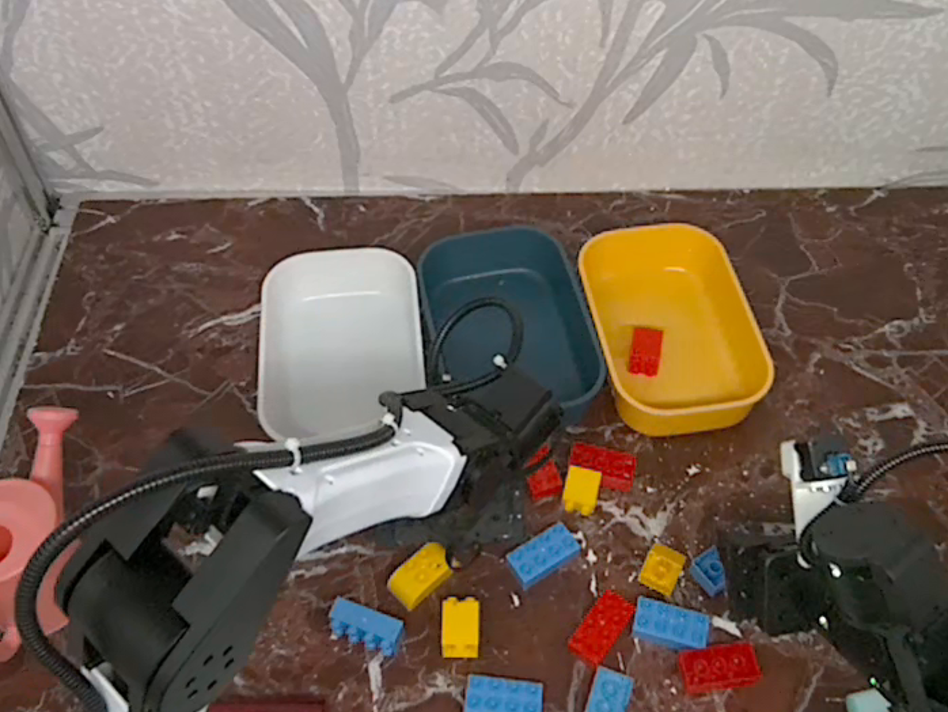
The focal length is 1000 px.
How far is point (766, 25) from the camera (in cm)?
108.8
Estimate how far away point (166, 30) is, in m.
1.087
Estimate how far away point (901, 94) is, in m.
1.169
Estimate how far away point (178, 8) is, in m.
1.067
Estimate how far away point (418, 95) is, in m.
1.159
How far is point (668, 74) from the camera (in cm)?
114.7
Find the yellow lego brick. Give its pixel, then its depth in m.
(459, 621), 0.870 m
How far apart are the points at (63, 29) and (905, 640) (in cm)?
98.7
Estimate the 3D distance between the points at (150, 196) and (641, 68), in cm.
61.8
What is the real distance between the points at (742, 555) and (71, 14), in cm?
86.3
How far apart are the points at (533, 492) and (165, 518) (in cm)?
50.4
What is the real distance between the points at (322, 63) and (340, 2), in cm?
8.4
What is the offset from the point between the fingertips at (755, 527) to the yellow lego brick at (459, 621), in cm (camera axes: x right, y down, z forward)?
-24.6, 9.2, 4.2
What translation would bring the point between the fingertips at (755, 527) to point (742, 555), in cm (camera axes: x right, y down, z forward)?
-3.6, -0.2, -9.4
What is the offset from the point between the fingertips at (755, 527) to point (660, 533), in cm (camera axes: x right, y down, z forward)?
-5.6, 3.5, 12.3
